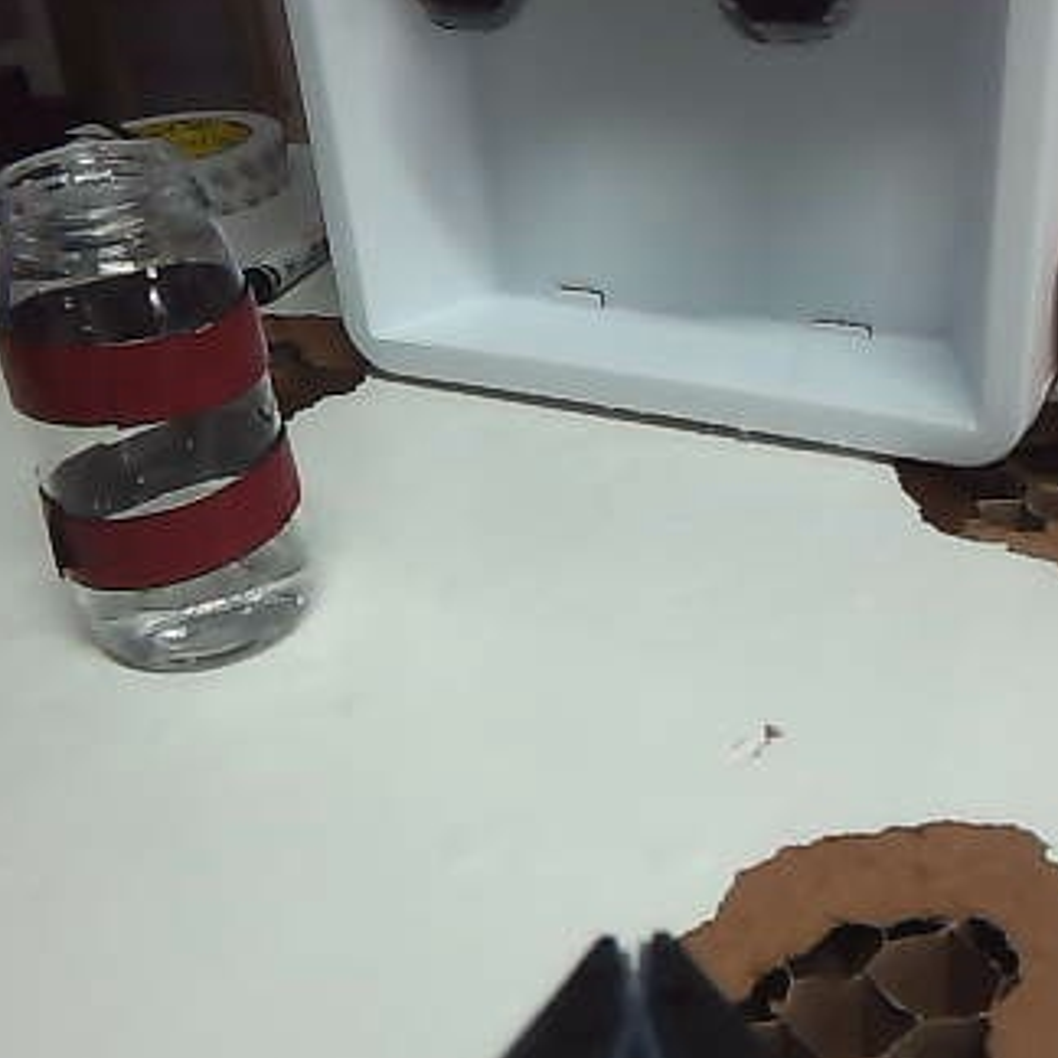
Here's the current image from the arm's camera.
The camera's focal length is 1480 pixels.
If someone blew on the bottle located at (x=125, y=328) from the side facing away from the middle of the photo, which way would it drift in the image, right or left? right
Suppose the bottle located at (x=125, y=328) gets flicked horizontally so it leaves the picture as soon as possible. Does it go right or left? left
